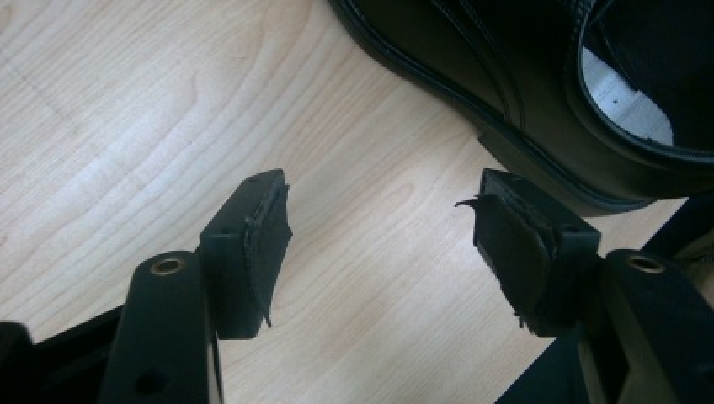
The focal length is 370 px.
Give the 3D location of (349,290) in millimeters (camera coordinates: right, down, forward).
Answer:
(-5, 51, 212)

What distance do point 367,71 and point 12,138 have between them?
0.20 meters

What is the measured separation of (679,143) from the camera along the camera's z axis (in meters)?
0.19

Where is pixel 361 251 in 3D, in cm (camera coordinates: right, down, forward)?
(0.2, 2.9, 21.3)

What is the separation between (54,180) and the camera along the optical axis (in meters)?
0.20

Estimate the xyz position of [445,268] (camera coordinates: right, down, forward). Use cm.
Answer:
(5.2, 3.9, 21.6)

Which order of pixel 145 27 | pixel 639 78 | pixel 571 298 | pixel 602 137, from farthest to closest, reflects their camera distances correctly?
1. pixel 145 27
2. pixel 639 78
3. pixel 602 137
4. pixel 571 298

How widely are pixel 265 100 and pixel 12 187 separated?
0.15 metres

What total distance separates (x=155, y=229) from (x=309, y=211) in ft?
0.28

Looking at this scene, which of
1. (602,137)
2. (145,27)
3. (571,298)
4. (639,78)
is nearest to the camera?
(571,298)

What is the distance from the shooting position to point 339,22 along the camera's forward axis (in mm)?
217

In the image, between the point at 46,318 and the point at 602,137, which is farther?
the point at 46,318

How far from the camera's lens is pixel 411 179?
21.7cm

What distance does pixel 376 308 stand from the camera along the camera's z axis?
0.21 metres

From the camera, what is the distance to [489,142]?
0.21 m

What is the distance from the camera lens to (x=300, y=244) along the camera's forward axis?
211 mm

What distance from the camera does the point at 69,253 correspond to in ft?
0.66

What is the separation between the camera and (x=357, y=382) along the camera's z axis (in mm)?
210

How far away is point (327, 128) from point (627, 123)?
162 mm

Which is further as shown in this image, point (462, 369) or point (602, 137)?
point (462, 369)

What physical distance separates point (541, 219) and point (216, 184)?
0.580 feet

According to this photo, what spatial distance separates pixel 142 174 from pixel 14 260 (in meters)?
0.08

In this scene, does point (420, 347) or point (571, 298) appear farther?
point (420, 347)
